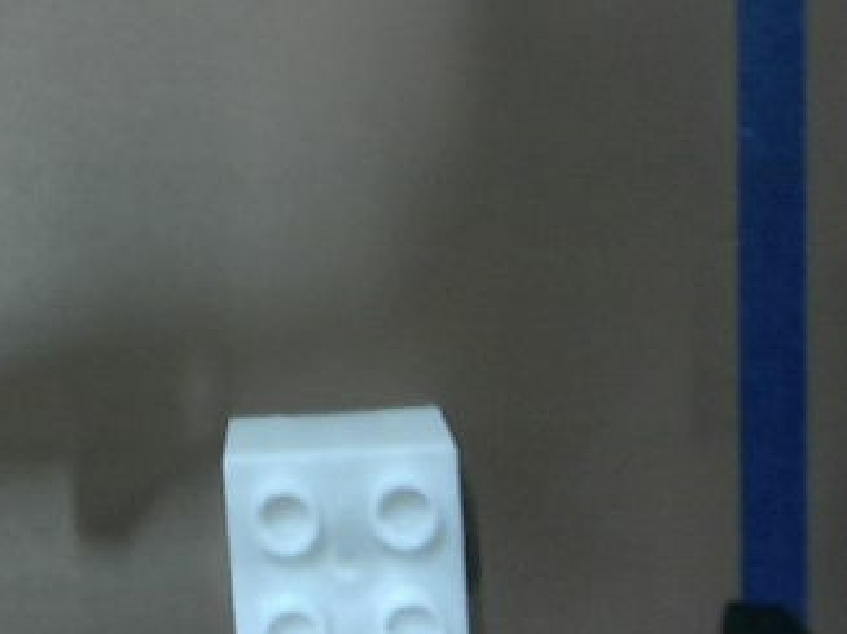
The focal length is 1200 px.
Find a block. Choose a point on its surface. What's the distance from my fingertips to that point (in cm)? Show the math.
Where the fingertips would meet: pixel (358, 617), depth ≈ 16.0 cm
Block: pixel (343, 500), depth ≈ 15.7 cm
Forward = object depth - fingertip depth = 15.7 - 16.0 = -0.3 cm
Right of the fingertips ≈ -0.2 cm
Down from the fingertips ≈ -1.7 cm
Straight-line distance = √(forward² + right² + down²) = √((-0.3)² + (-0.2)² + (-1.7)²) = 1.7 cm
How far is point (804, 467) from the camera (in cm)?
16.9
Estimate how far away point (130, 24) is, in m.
0.166
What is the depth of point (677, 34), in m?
0.164
